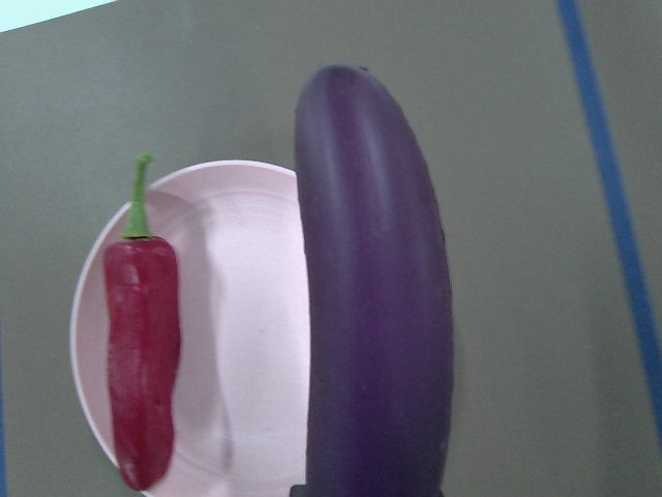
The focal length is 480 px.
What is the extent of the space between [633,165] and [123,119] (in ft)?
1.024

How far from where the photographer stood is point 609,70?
0.855ft

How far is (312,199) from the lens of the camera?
10.5 centimetres

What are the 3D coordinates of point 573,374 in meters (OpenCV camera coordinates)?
(0.127, 0.065, 0.251)

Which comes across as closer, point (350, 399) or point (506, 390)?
point (350, 399)

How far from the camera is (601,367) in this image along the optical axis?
0.814 ft

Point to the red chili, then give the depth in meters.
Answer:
(141, 353), 0.264 meters

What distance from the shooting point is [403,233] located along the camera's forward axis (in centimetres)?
9.7

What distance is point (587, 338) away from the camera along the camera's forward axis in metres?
0.251

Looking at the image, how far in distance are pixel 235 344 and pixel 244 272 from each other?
4.3 centimetres

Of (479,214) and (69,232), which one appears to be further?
(69,232)

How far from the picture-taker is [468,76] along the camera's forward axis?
27.7 centimetres

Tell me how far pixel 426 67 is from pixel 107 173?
0.219 meters

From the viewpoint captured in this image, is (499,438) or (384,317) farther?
(499,438)

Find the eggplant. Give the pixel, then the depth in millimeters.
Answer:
(378, 312), 96 millimeters

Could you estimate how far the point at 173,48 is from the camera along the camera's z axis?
0.322 m

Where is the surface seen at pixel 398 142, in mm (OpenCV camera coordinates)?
(15, -23, 103)

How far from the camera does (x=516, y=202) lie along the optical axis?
0.265 m

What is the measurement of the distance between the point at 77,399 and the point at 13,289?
90mm
